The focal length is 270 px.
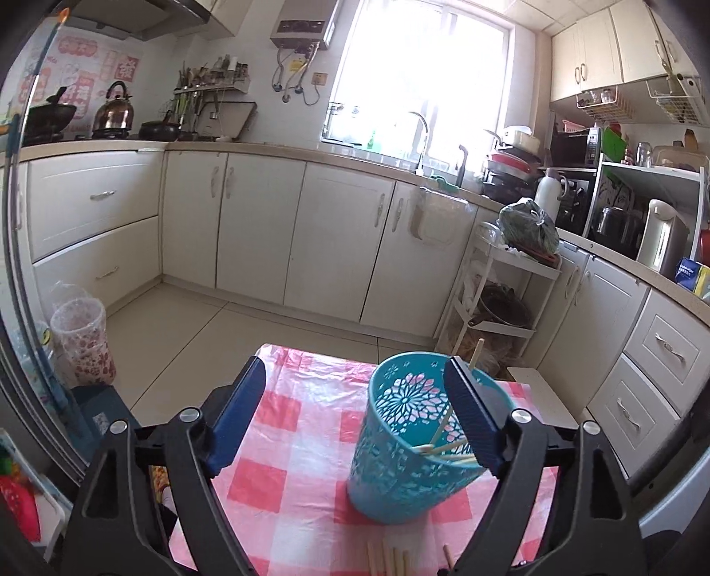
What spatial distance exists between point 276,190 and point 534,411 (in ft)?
3.76

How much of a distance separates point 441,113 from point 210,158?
53.66 inches

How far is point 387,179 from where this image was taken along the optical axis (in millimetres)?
1028

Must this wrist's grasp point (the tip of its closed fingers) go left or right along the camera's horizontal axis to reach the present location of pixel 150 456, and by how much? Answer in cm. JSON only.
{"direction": "left", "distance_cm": 6.2}

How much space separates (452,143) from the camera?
57.98 inches

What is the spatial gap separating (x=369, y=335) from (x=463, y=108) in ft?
5.00

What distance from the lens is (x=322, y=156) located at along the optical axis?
100.8cm

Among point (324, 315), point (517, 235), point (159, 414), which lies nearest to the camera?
point (159, 414)

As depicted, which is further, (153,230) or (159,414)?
(153,230)

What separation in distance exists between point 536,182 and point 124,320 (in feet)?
7.16

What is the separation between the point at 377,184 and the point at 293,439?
3.200ft

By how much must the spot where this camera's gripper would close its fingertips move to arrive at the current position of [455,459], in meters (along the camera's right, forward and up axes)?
(0.066, 0.010, -0.075)

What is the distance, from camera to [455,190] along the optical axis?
1.00 m

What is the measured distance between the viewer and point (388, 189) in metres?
1.04

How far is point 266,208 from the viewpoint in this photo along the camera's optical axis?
1097mm

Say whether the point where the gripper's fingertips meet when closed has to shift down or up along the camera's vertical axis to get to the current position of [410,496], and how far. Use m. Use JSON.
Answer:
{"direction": "down", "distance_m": 0.128}

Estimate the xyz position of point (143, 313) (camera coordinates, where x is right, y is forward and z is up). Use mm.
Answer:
(-992, 1008, -123)

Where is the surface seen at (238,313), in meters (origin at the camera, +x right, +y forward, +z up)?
(-0.555, 1.248, -0.122)

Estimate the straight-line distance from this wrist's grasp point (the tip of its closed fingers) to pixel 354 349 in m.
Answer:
1.12

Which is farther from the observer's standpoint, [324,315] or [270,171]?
[324,315]

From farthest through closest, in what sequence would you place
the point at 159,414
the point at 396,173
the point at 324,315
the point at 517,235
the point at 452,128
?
1. the point at 452,128
2. the point at 324,315
3. the point at 396,173
4. the point at 517,235
5. the point at 159,414

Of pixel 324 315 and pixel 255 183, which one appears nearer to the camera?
pixel 255 183

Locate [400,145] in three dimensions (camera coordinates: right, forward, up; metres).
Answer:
(0.291, 1.498, 0.871)

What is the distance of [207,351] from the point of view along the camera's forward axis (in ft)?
3.13

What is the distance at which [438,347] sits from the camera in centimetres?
118.4

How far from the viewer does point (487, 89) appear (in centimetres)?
129.2

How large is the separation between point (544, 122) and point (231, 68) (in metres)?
1.99
